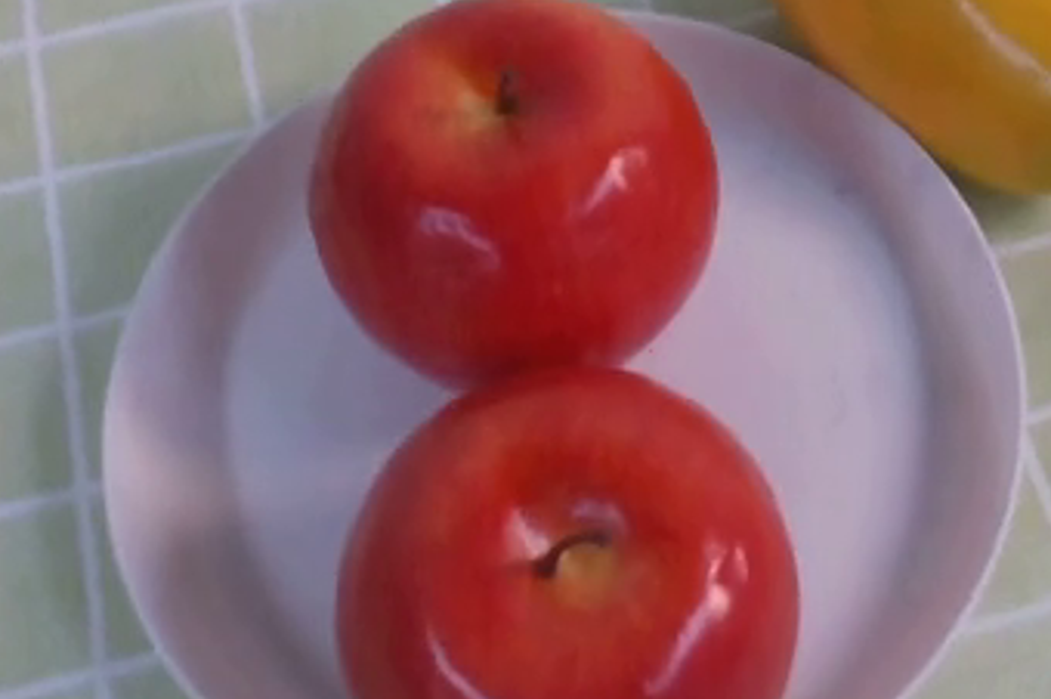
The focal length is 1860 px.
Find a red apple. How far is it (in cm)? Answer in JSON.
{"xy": [517, 177], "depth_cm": 33.3}
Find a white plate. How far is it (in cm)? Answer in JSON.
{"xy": [848, 326], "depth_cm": 39.8}
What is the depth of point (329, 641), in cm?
36.3
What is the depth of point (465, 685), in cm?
29.5
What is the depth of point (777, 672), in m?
0.316
